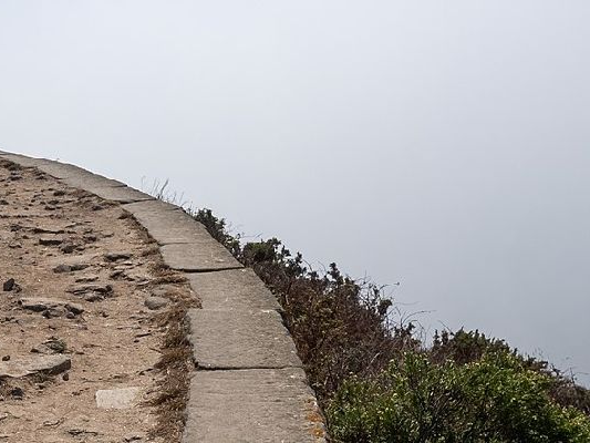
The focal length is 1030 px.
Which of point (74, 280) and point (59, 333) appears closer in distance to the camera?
point (59, 333)

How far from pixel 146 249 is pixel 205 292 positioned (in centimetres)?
139

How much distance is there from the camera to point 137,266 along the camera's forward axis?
22.5ft

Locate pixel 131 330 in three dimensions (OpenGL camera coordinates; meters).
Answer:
(-0.88, -0.58, -5.47)

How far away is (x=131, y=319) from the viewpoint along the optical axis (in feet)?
18.6

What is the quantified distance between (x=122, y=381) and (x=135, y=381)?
63mm

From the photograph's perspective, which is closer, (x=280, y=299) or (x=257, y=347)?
(x=257, y=347)

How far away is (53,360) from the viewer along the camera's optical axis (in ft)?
15.8

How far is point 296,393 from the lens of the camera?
4363 millimetres

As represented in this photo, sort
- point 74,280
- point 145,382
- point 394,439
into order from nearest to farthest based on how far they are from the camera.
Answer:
point 394,439 → point 145,382 → point 74,280

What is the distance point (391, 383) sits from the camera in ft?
14.6

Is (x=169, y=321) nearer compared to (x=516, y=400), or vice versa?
(x=516, y=400)

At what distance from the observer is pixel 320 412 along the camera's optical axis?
4.17 m

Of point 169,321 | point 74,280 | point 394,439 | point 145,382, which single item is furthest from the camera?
point 74,280

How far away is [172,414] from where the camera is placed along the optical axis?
4117mm

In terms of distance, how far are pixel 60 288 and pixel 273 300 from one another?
1.39 metres

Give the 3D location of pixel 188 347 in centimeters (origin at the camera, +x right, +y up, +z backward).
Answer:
(-52, -61, -498)

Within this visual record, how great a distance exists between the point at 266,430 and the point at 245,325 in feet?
4.82

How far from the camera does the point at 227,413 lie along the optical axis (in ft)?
13.5

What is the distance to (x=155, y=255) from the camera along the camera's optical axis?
23.3ft

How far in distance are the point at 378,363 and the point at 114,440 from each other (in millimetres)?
1885

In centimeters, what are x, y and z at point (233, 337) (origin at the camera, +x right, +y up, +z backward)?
(-32, -58, -516)

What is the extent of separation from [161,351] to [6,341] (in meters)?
0.81
